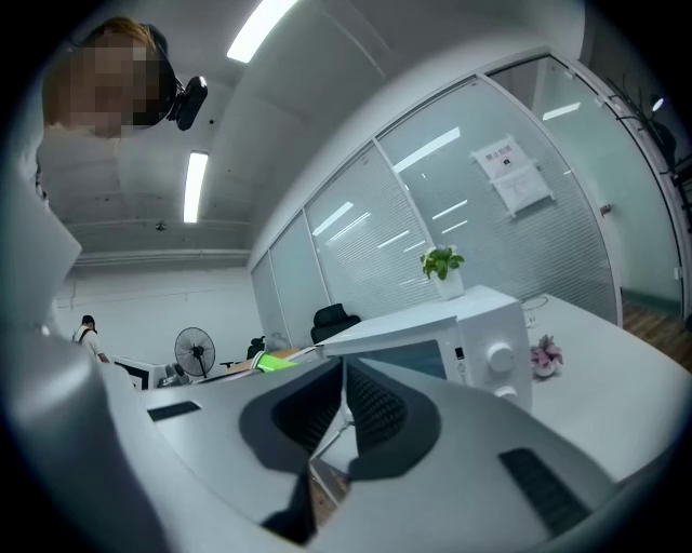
Question: From where the camera stands, is the spot located at (277, 362) or the surface at (337, 320) closer?
Answer: The spot located at (277, 362)

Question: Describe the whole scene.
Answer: This is a wide fisheye view of a bright indoor workspace with ceiling lights and a row of glass partitions. A white appliance with knobs stands on a white table, with a green plant on top and a small pinkish-purple flower beside it. A person with a blurred face is close by at the upper left, and another person and a large fan are in the background.

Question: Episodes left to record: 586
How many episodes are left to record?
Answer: 586 episodes

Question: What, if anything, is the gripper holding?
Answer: Nothing that can be seen

Question: Which one is closer up, the microwave located at (476, 325) or the surface at (222, 305)?
Answer: The microwave located at (476, 325)

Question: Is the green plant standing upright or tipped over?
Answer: The green plant is standing upright in its white pot.

Question: I need the actual distance from the surface at (235, 211) to the surface at (222, 305), not the on-screen one.
Answer: 1.93 m

Question: Can you estimate how far the spot located at (277, 362) is from the microwave located at (476, 325)?
Answer: 0.29 m

